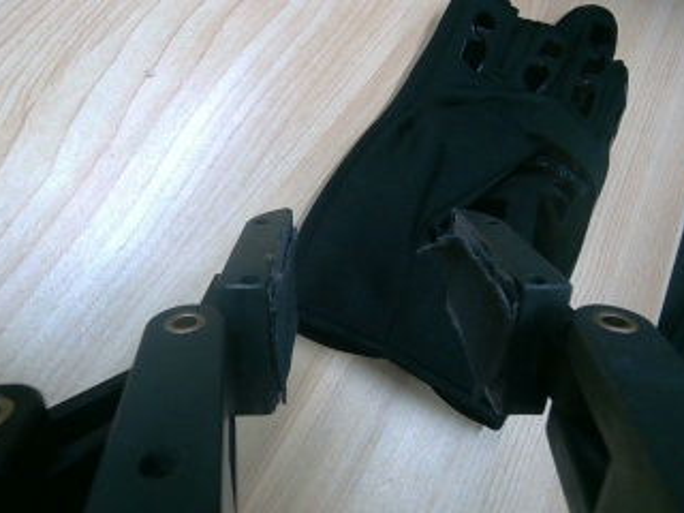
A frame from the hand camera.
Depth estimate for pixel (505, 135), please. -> about 0.194 m
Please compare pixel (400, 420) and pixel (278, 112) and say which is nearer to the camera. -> pixel (400, 420)
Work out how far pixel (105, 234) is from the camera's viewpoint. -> about 0.165 m
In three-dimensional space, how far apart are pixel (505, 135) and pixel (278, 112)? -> about 0.096 m
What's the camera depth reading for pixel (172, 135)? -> about 0.183 m
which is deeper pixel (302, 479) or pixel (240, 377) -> pixel (302, 479)
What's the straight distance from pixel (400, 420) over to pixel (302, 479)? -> about 0.038 m
